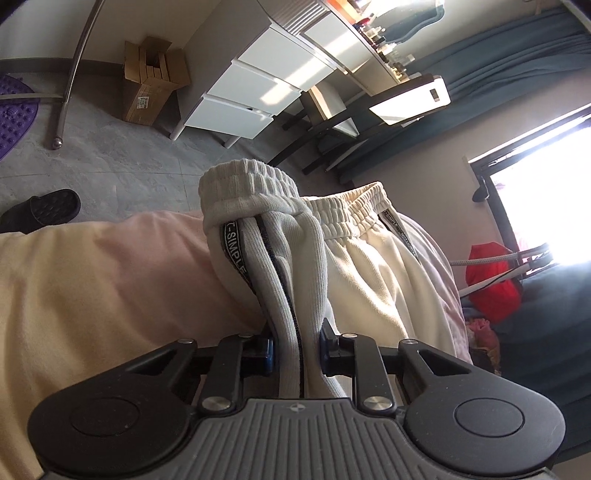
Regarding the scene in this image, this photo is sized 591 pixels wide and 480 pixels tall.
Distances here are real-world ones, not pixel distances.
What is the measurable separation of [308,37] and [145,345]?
93.0 centimetres

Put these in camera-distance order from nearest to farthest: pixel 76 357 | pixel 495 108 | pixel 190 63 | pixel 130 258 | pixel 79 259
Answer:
pixel 76 357 < pixel 79 259 < pixel 130 258 < pixel 190 63 < pixel 495 108

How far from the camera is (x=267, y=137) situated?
1.470 m

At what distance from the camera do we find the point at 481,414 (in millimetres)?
47

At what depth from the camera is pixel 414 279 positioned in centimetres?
37.4

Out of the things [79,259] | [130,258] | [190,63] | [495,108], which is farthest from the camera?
[495,108]

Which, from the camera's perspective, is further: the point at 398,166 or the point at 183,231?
the point at 398,166

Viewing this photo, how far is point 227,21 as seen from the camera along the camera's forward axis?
69.3cm

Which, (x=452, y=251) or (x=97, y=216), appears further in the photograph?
(x=452, y=251)

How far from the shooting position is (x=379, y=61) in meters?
0.873

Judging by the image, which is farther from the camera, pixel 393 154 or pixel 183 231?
pixel 393 154

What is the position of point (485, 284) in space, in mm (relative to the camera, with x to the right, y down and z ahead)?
(805, 129, 975)

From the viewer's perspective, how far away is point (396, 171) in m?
1.712

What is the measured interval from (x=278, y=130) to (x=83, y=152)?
1165 mm

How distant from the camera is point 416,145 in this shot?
5.296 ft

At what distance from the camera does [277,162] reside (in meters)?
1.324

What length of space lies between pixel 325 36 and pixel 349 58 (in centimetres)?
16.9

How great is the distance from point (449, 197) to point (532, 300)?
32.86 inches

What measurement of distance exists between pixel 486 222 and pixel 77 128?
82.23 inches

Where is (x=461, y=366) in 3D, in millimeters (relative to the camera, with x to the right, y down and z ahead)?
(52, 36, 71)

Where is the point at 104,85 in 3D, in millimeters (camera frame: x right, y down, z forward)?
(-796, -698, 767)

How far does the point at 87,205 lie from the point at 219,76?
583mm

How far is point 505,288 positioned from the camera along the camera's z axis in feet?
3.524
